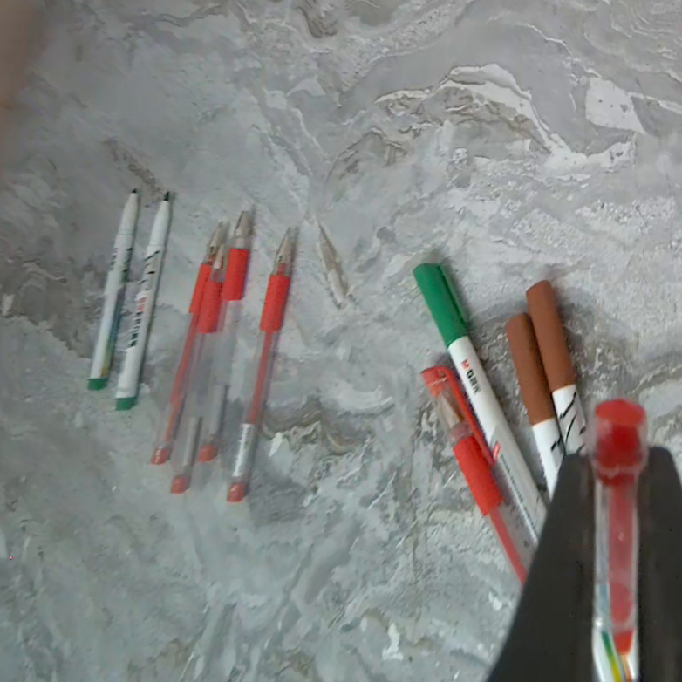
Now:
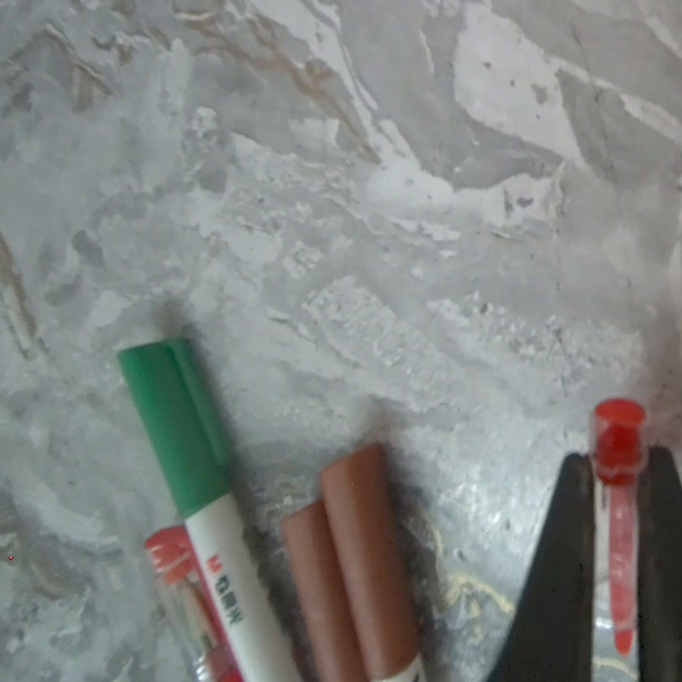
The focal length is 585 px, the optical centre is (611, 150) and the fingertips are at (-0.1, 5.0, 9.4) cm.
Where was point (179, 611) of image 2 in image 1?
[439, 406]
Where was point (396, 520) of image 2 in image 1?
[560, 323]
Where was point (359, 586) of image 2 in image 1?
[545, 346]
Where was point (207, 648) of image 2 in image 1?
[456, 415]
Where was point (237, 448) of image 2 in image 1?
[472, 316]
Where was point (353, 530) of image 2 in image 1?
[542, 321]
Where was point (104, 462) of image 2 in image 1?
[386, 354]
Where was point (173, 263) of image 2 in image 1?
[438, 229]
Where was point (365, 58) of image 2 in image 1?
[543, 109]
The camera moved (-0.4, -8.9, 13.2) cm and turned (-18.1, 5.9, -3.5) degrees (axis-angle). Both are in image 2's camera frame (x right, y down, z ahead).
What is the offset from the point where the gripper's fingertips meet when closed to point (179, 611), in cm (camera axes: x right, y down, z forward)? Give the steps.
In image 1: (439, 406)
Lens distortion: small
Without the rotation = (439, 406) rotated by (18.1, -5.9, 3.5) degrees = (378, 200)
Shift in y = 200 − 611 = -411 px
Pixels from centre = 200 − 150 = 50 px
Depth = (focal length × move down − pixels from centre × move ahead) ÷ shift = (585 × (-8.9) − 50 × 13.2) ÷ (-411) = (-5206.5 − 660) ÷ (-411) = -5866.5 ÷ (-411) = 14.3 cm
Right of the camera ≈ -10.6 cm
Down from the camera ≈ 10.6 cm
Offset = (right, down, depth) − fingertips = (-10.6, 10.6, 14.3) − (-0.1, 5.0, 9.4) = (-10.5, 5.6, 4.9) cm
Between the fingers? no
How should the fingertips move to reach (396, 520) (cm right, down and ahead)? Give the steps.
In image 1: (560, 323)
Lens distortion: small
Without the rotation = (560, 323) rotated by (18.1, -5.9, 3.5) degrees = (497, 129)
Shift in y = 129 − 520 = -391 px
Pixels from centre = 129 − 150 = -21 px
Depth = (focal length × move down − pixels from centre × move ahead) ÷ shift = (585 × (-8.9) − (-21) × 13.2) ÷ (-391) = (-5206.5 − (-277.2)) ÷ (-391) = -4929.3 ÷ (-391) = 12.6 cm
Right of the camera ≈ -4.6 cm
Down from the camera ≈ 7.5 cm
Offset = (right, down, depth) − fingertips = (-4.6, 7.5, 12.6) − (-0.1, 5.0, 9.4) = (-4.5, 2.5, 3.2) cm
Between the fingers? no
